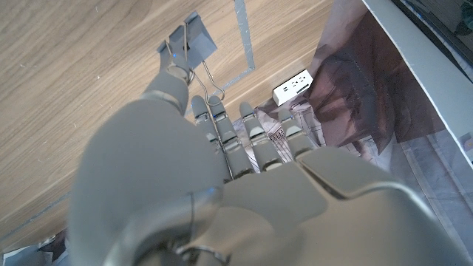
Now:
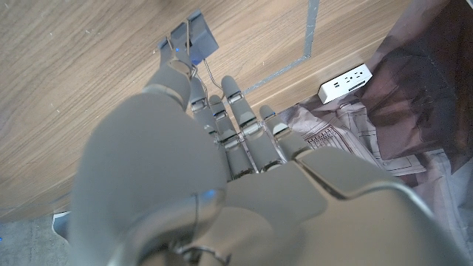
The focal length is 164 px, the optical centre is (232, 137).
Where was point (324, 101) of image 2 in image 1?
[278, 104]
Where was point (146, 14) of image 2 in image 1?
[84, 46]
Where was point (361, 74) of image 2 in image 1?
[304, 78]
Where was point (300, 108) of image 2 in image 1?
[259, 112]
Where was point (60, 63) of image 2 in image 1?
out of view
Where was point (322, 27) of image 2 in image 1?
[258, 44]
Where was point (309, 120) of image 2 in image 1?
[267, 122]
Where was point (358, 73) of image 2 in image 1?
[301, 78]
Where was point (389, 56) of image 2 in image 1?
[325, 62]
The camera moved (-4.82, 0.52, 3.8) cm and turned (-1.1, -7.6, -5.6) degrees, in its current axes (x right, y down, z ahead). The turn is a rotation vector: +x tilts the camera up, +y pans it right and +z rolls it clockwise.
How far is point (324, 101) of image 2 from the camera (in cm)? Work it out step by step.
In image 1: (278, 104)
Lens distortion: small
With the camera's turn undone = (278, 104) rotated by (1.1, 7.6, 5.6) degrees = (306, 105)
Disparity in x = 306 - 324 = -18 px
Pixels from centre = 306 - 232 = 74 px
Depth = (focal length * move right - pixels from centre * move ahead) / disparity = (164 * (-4.82) - 74 * 3.8) / (-18) = (-790.48 - 281.2) / (-18) = -1071.68 / (-18) = 59.5 cm
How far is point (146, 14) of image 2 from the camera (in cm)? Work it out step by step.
In image 1: (84, 46)
Lens distortion: small, but non-square pixels can throw off triangulation
Depth ~ 19.5 cm
